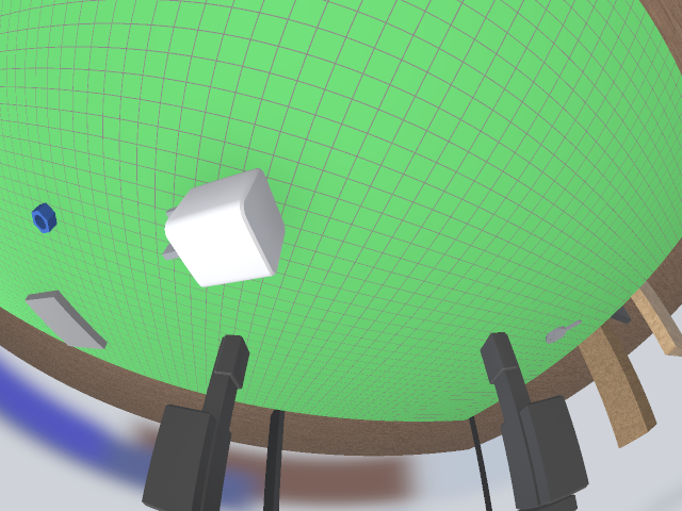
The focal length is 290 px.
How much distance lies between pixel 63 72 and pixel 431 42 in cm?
18.4

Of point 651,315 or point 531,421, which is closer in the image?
point 531,421

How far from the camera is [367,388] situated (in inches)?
11.63

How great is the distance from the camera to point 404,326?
0.718 ft

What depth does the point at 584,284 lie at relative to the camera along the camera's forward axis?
0.20 metres

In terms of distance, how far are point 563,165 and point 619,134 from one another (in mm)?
52

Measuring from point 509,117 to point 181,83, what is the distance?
15.3 cm

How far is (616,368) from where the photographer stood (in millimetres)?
928

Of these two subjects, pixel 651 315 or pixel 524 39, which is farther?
pixel 651 315

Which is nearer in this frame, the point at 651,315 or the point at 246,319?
the point at 246,319

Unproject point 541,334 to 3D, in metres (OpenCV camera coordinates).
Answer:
(0.206, 0.081, 0.246)

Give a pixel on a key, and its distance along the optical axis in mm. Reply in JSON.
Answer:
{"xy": [559, 332], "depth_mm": 242}

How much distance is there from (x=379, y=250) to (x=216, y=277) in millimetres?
91

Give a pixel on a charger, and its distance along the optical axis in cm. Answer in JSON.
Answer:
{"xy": [227, 230], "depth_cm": 10.9}

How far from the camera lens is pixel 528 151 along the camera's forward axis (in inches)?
4.95

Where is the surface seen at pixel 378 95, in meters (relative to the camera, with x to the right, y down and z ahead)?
(0.016, -0.068, 0.112)

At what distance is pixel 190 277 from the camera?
181 mm

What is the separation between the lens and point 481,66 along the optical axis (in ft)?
0.33

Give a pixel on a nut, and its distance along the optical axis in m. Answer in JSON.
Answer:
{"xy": [46, 215], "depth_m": 0.131}

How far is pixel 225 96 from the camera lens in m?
0.11

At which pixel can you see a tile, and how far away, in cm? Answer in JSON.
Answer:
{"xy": [65, 319], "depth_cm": 21.0}
